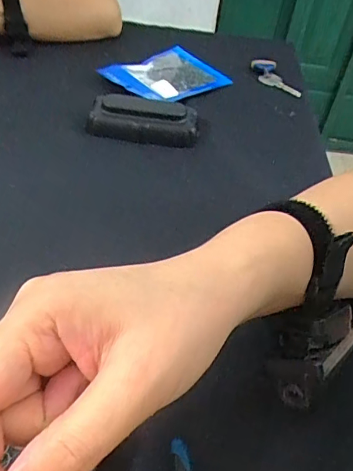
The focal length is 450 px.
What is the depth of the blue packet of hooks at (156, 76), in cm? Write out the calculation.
Opposite edges: (97, 70), (232, 83)
Physical size ~ 16.2 cm
Size in pixels = sqrt((232 - 97)**2 + (83 - 70)**2) = 136 px
Distance from the camera = focal length * physical size / size in pixels = 450 * 16.2 / 136 = 53.6 cm
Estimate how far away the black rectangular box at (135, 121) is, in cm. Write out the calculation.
Opposite edges: (89, 112), (198, 129)
Physical size ~ 10.9 cm
Size in pixels = sqrt((198 - 89)**2 + (129 - 112)**2) = 110 px
Distance from the camera = focal length * physical size / size in pixels = 450 * 10.9 / 110 = 44.6 cm
